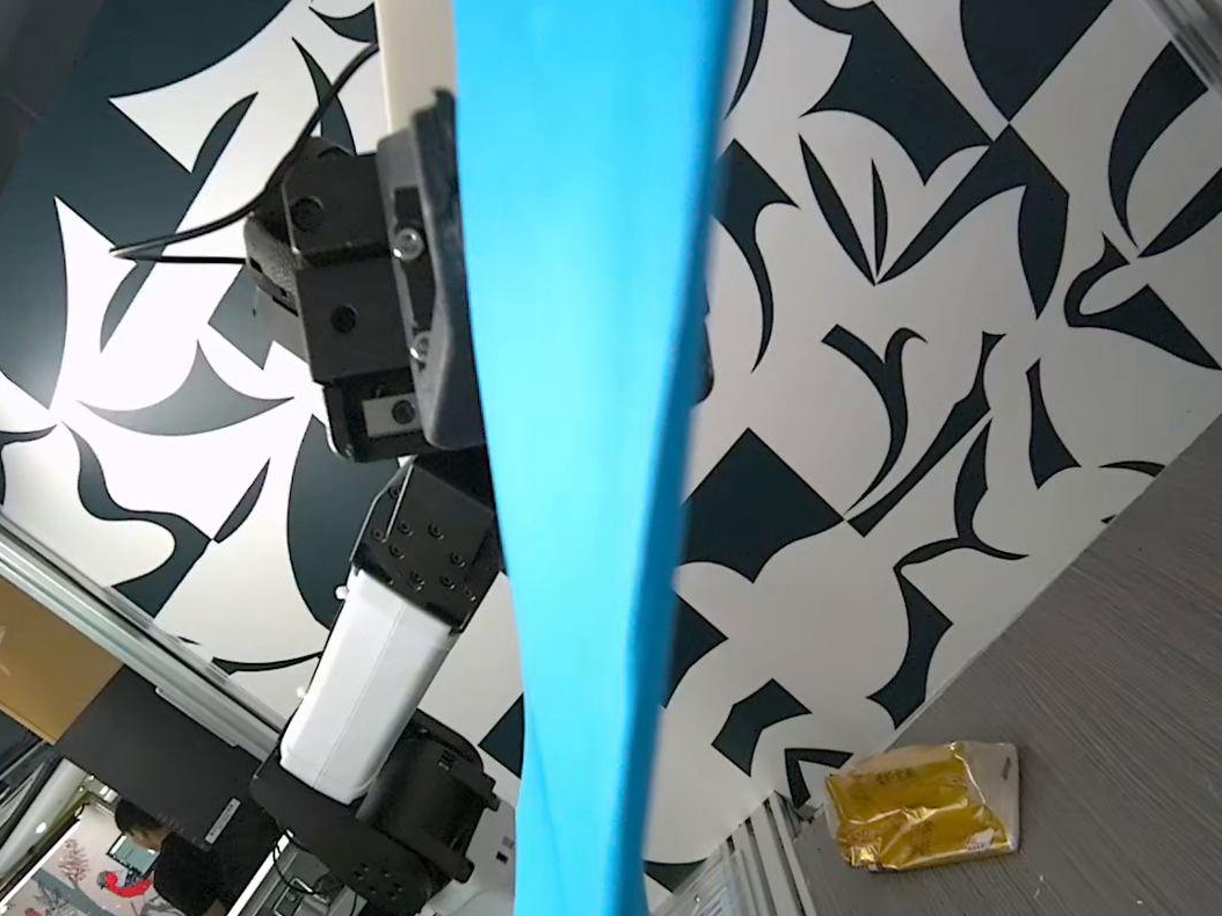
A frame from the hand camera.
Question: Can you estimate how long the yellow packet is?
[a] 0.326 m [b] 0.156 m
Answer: b

